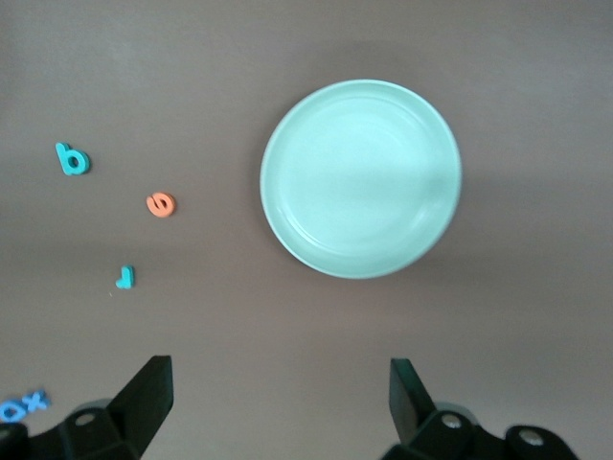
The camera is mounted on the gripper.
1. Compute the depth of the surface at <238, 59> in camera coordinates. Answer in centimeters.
35.5 centimeters
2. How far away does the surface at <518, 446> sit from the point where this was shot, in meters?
0.093 meters
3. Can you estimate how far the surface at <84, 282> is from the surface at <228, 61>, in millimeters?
293 millimeters
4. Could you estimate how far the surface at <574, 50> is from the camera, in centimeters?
36.0 centimeters
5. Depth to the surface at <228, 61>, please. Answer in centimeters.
35.5 centimeters
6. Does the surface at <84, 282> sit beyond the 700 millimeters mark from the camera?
no
